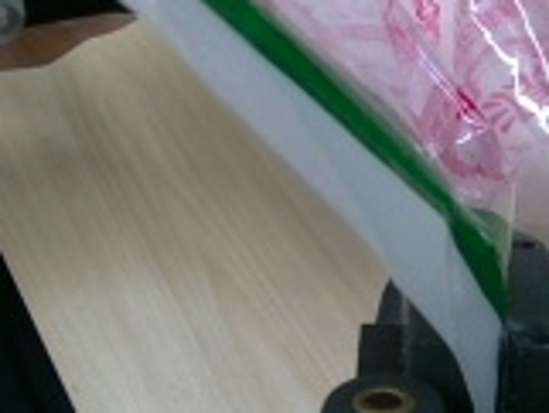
- How far away does the spot at pixel (485, 288) sit from the point where this was shot? Tell me briefly.
- The depth is 0.077 metres.
- As seen in the photo, which lies farther from the camera: the spot at pixel (97, 42) or the spot at pixel (547, 305)? Tell me briefly.
- That's the spot at pixel (97, 42).
- Not the pixel distance, the real one: how far is the spot at pixel (485, 288) from the spot at pixel (97, 42)? Tell me briefly.
- I'd say 0.314 metres.
- What is the distance between the camera and the spot at pixel (80, 213)? Tell me briefly.
- Close to 0.320 metres.
- Please report the distance between the lens and the spot at pixel (114, 380). Tell me briefly.
- Estimated at 0.279 metres.
- The spot at pixel (83, 356) — depth? Tell me briefly.
- It's roughly 0.288 metres from the lens.
- From this vantage point, how far off is the spot at pixel (114, 264)? Tell me briefly.
- I'd say 0.302 metres.
- Measure how far the spot at pixel (114, 380) and the spot at pixel (547, 305) are from each other. Tell me briefly.
- Roughly 0.223 metres.
